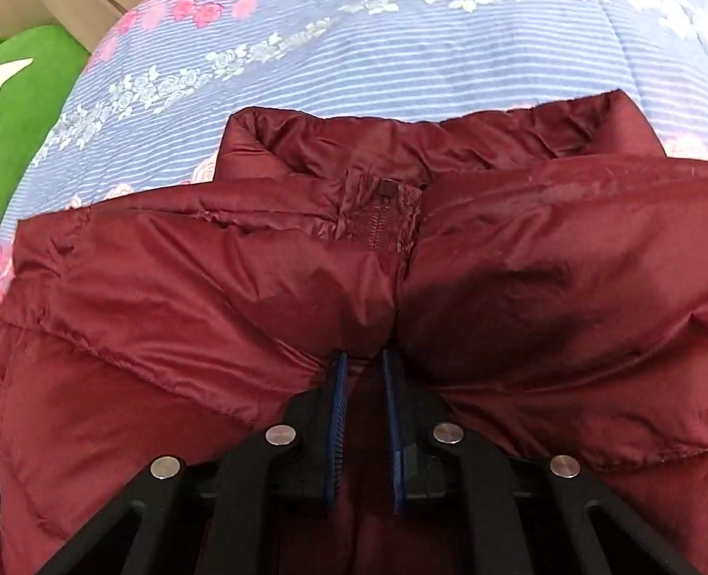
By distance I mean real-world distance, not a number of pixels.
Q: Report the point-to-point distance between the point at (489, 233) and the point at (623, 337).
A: Around 5 centimeters.
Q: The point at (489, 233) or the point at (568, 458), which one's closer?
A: The point at (568, 458).
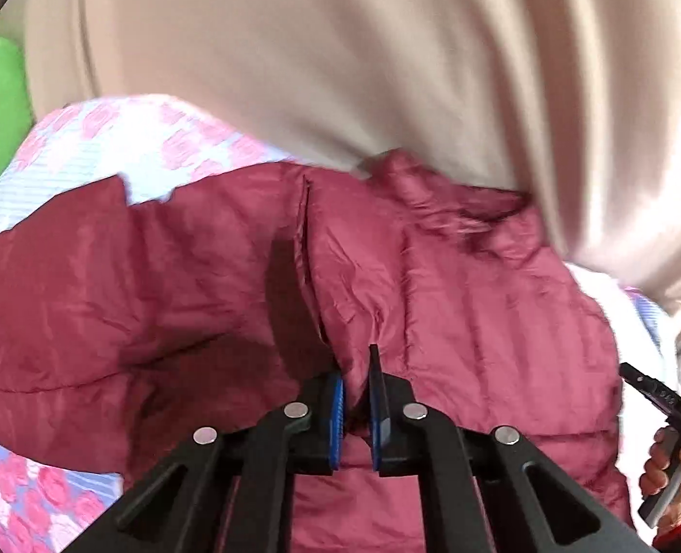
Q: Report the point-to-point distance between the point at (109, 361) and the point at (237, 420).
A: Around 8 centimeters.
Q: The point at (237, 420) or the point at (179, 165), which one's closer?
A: The point at (237, 420).
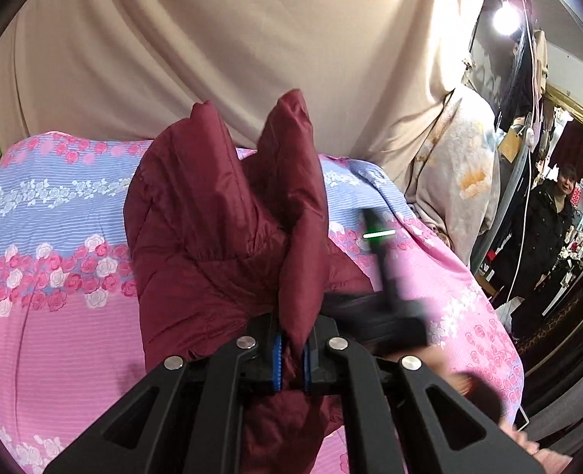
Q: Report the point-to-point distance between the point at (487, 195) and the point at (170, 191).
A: Around 77 centimeters.
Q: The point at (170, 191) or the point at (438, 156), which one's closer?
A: The point at (170, 191).
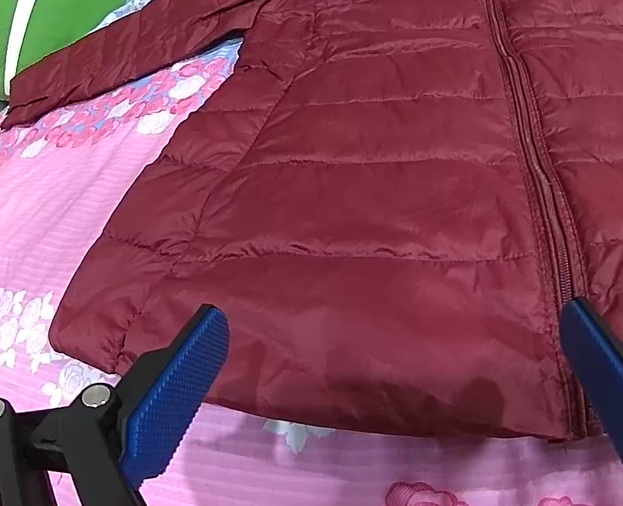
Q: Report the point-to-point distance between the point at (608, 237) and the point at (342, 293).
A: Around 12 centimeters.
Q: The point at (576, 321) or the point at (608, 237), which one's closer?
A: The point at (576, 321).
